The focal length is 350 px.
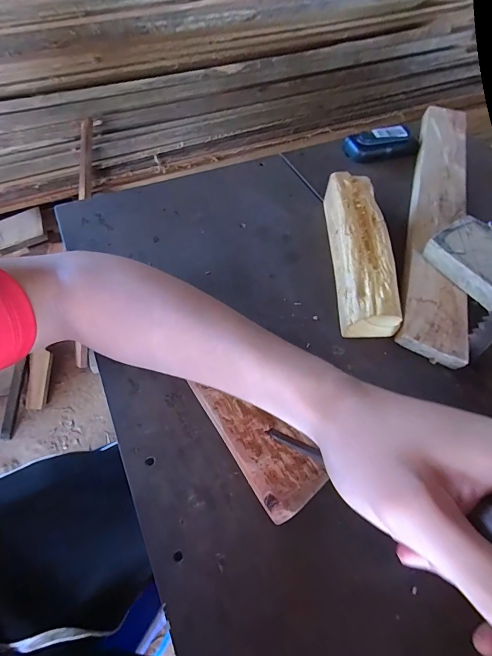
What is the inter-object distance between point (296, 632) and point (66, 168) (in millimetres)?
1259

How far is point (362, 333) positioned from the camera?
343mm

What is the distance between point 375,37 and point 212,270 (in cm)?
132.9

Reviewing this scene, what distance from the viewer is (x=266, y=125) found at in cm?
124.4

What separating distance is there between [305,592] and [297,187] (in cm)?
43.3

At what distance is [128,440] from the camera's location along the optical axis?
28.6 cm

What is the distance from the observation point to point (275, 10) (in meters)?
1.11

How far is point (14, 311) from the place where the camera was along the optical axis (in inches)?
9.06

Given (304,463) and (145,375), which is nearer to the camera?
(304,463)

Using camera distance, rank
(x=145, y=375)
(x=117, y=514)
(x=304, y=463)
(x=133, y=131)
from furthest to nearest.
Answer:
(x=133, y=131), (x=117, y=514), (x=145, y=375), (x=304, y=463)

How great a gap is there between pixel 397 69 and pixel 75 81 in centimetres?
113.4

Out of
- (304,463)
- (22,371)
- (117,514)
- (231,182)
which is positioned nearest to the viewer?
(304,463)

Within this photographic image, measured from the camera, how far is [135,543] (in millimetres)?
385

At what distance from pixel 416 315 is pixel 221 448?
220mm

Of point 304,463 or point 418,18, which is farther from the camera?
point 418,18

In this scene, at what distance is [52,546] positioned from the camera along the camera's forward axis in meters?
0.36

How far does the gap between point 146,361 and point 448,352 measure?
10.41 inches

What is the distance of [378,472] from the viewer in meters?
0.14

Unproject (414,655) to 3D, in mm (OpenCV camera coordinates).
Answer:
(107, 208, 221)

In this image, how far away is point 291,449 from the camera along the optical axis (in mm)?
264

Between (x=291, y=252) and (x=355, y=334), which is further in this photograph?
(x=291, y=252)

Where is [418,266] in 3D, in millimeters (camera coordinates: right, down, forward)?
(184, -65, 373)

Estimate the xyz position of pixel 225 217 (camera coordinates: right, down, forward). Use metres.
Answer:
(-0.026, -0.136, 0.432)
